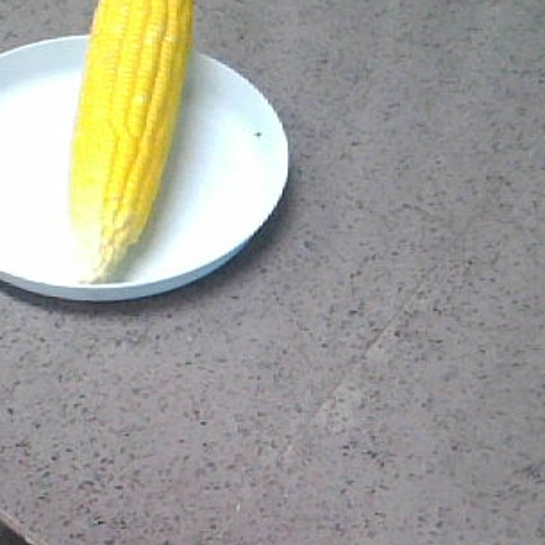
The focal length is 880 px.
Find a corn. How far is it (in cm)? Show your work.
Location: (143, 33)
Opposite edges: (75, 128), (170, 145)
Span in the image = sqrt((170 - 75)^2 + (145 - 128)^2) = 97 px
Real span ≈ 4.6 cm
Distance = focal length * real span / span in the image = 880 * 4.6 / 97 = 41.7 cm
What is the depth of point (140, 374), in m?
0.383
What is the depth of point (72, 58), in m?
0.487
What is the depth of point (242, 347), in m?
0.393
